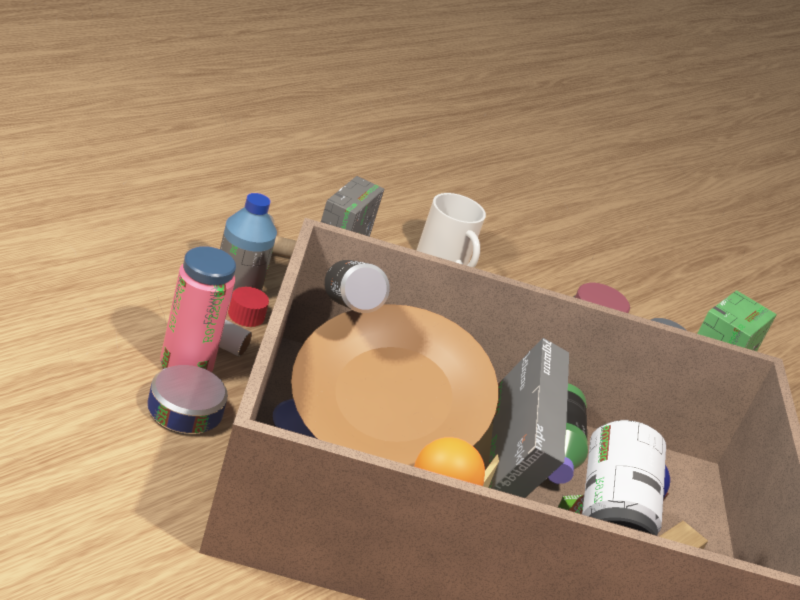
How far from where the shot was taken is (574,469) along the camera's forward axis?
5.032ft

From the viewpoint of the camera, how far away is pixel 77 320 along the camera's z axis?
1.510 m

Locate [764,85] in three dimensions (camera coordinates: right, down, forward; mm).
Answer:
(820, -482, 2875)

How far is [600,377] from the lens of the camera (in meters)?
1.572

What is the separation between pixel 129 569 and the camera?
1.222 meters

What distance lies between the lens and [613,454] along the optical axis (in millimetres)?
1267

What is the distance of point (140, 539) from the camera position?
1.257 m

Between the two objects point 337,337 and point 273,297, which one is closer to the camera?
point 337,337

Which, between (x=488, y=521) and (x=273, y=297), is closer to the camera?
(x=488, y=521)

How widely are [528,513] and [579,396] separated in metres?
0.382

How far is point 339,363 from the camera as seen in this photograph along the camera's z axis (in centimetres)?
140.2

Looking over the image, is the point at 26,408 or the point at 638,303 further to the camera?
the point at 638,303

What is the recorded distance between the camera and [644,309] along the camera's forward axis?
190.1 cm

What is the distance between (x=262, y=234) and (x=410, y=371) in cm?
29.8

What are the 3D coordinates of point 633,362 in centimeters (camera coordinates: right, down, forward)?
(28.4, 7.6, 155.6)

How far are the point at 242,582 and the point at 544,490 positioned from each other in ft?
1.325

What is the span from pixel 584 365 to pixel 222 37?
105.2 centimetres
